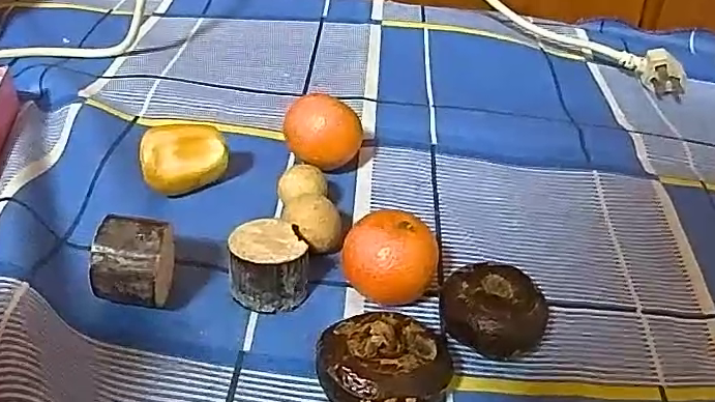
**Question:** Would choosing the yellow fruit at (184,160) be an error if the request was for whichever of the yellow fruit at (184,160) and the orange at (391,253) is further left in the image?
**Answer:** No.

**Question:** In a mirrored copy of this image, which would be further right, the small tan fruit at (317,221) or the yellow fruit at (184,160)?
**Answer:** The yellow fruit.

